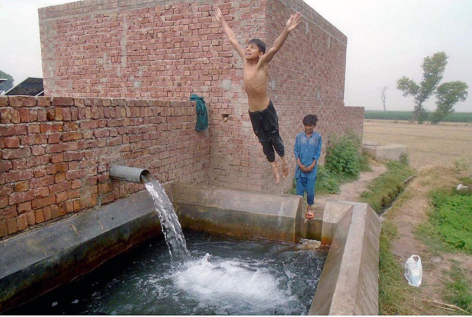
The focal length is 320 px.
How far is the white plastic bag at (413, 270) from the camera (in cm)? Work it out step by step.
Opposite edges: (414, 254), (412, 286)
Real size ≈ 33.6 cm
Size in pixels = √((414 - 412)² + (286 - 254)²) = 32 px
Depth = focal length · real size / size in pixels = 320 · 33.6 / 32 = 336.0 cm
